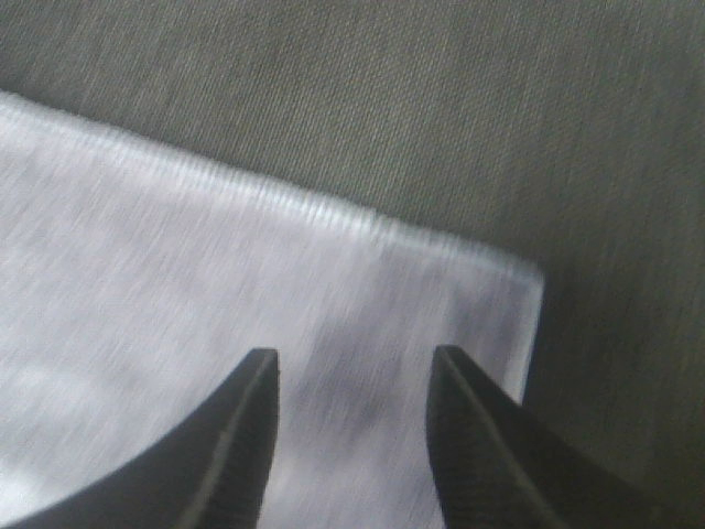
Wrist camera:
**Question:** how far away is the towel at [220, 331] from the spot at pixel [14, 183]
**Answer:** 7.3 centimeters

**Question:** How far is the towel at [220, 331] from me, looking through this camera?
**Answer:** 14.9 centimeters

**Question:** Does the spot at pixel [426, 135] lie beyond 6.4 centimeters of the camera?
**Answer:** Yes

